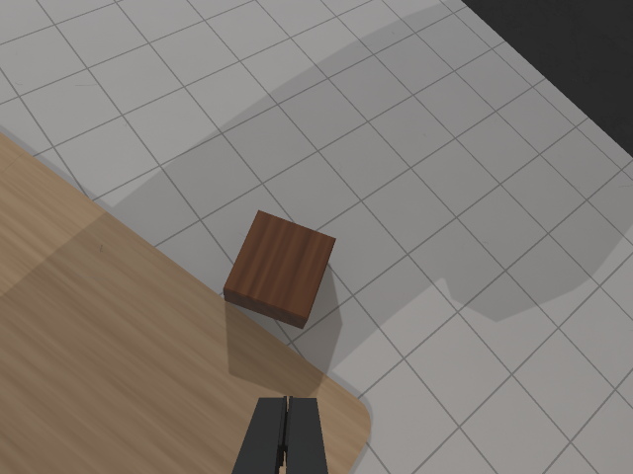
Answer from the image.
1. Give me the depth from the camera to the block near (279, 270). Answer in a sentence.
The range from the camera to the block near (279, 270) is 183 mm.
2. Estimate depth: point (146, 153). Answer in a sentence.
Relative to the camera, point (146, 153) sits at a depth of 218 mm.
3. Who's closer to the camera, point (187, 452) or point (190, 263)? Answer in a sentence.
In this photo, of point (187, 452) and point (190, 263), the one closer to the camera is point (187, 452).
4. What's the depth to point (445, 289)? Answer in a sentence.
Seen from the camera, point (445, 289) lies at a depth of 212 mm.
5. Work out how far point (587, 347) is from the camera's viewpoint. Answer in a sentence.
The distance from the camera to point (587, 347) is 211 mm.
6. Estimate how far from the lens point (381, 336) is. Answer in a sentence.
Seen from the camera, point (381, 336) lies at a depth of 199 mm.
